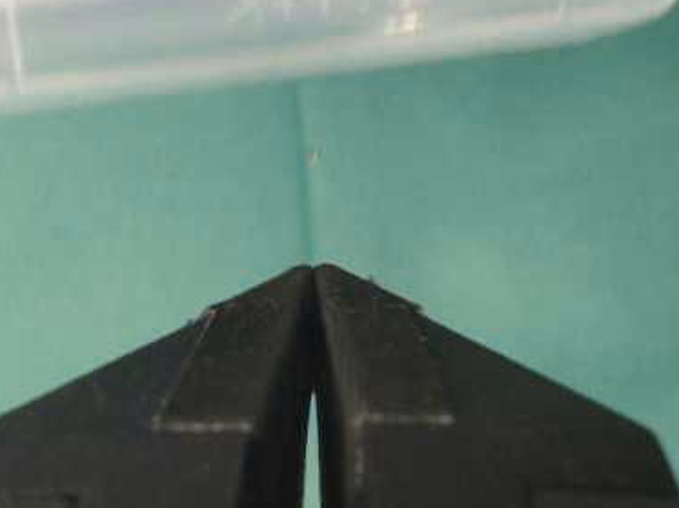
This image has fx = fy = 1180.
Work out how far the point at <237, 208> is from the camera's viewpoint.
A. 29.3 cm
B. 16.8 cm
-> A
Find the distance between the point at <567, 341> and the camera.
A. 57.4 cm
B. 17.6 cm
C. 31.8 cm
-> C
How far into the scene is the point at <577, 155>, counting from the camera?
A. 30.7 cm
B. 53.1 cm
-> A
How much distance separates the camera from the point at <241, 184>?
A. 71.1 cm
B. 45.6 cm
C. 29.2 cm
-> C
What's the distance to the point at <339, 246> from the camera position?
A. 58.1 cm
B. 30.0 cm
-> B
